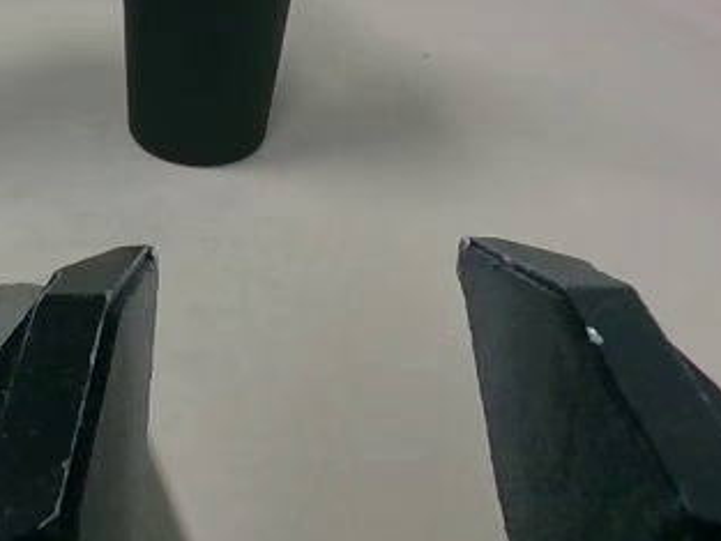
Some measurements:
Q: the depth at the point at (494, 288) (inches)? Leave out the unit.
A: 3.8
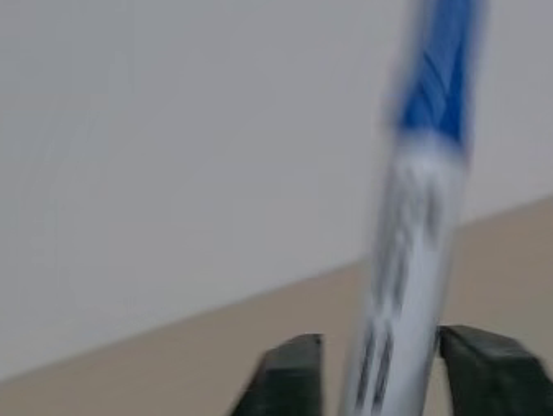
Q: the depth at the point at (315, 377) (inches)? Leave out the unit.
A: 3.3
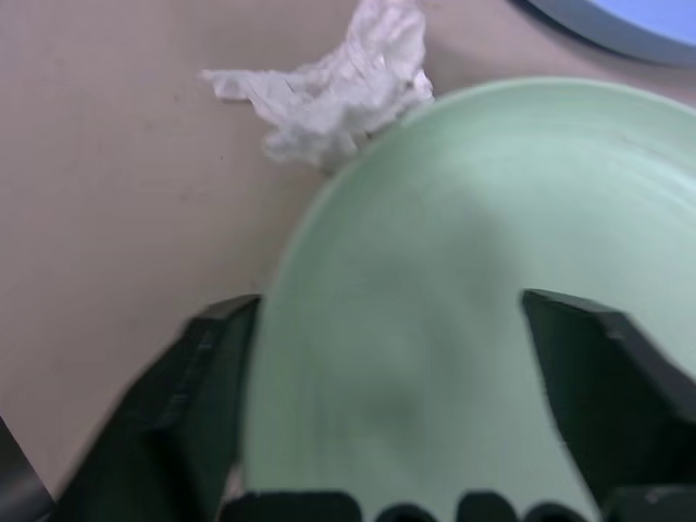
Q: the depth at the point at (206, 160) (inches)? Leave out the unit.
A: 5.1
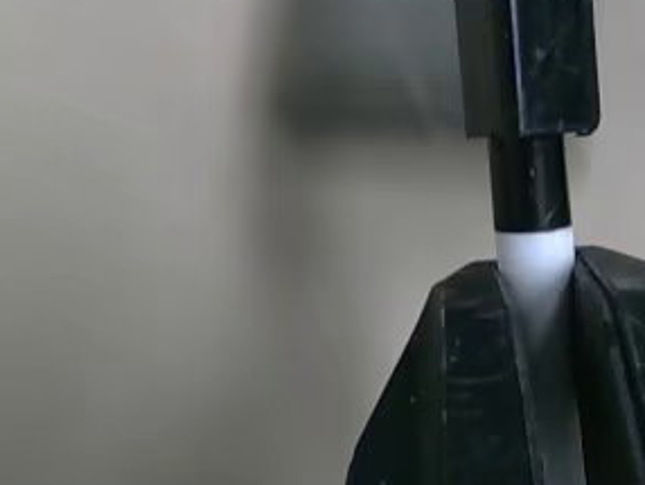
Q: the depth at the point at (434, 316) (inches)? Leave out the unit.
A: 3.2
